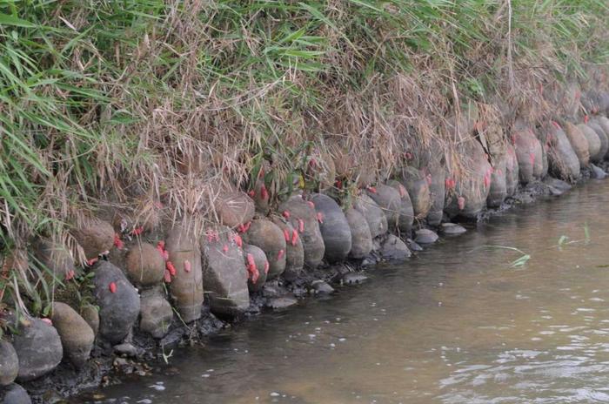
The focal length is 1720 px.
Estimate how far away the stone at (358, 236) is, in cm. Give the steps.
Edges: (354, 208), (360, 259)
Physical size ≈ 30.4 cm
Apparent size = √((360 − 354)² + (259 − 208)²) = 51 px
Distance = focal length × physical size / apparent size = 1720 × 30.4 / 51 = 1025.3 cm
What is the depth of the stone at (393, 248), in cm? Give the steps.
Edges: (379, 251), (411, 251)
Physical size ≈ 19.9 cm
Apparent size = 411 − 379 = 32 px
Distance = focal length × physical size / apparent size = 1720 × 19.9 / 32 = 1069.6 cm
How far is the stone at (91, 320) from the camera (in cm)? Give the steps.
Edges: (81, 306), (98, 330)
Physical size ≈ 12.6 cm
Apparent size = √((98 − 81)² + (330 − 306)²) = 29 px
Distance = focal length × physical size / apparent size = 1720 × 12.6 / 29 = 747.3 cm
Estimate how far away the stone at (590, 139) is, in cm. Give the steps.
Edges: (583, 123), (598, 160)
Physical size ≈ 34.5 cm
Apparent size = √((598 − 583)² + (160 − 123)²) = 40 px
Distance = focal length × physical size / apparent size = 1720 × 34.5 / 40 = 1483.5 cm
